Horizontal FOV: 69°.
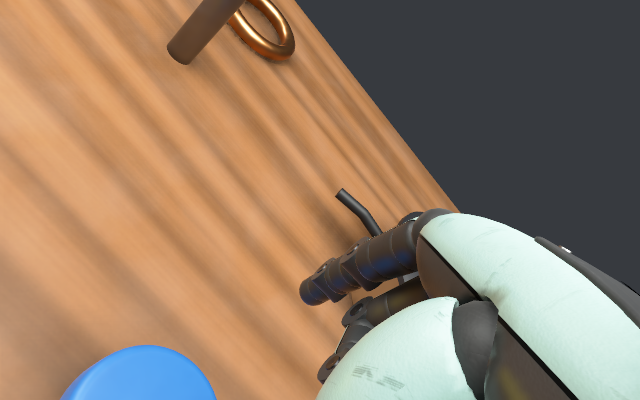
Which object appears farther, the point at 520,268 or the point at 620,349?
the point at 520,268

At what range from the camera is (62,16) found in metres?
0.30

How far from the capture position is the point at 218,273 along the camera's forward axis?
293mm

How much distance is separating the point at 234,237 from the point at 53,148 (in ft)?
0.40

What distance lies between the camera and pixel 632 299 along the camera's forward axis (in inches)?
2.63

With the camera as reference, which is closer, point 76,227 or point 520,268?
point 520,268

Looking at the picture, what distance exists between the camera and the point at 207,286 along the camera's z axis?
0.924 ft

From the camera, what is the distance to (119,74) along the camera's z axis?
0.31 metres

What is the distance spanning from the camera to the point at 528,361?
6.3 cm

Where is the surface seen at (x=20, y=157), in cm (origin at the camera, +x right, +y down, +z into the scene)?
(-15.2, -2.2, 23.6)

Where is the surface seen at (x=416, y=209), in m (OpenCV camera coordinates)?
(0.116, 0.011, 0.561)

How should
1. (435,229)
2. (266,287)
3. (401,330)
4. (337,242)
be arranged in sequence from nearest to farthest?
1. (401,330)
2. (435,229)
3. (266,287)
4. (337,242)

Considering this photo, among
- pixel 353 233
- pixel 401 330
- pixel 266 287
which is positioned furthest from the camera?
pixel 353 233

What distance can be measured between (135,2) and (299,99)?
0.18m

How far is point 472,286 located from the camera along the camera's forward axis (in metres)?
0.08

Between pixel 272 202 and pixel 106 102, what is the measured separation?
13.7cm

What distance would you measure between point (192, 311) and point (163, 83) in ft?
0.57

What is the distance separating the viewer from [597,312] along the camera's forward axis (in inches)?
2.50

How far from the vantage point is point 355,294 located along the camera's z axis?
37.4cm

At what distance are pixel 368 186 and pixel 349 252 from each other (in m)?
0.35

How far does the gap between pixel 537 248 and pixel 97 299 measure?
212mm

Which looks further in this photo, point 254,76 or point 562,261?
point 254,76

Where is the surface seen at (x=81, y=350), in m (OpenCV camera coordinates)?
(-0.109, 0.069, 0.213)
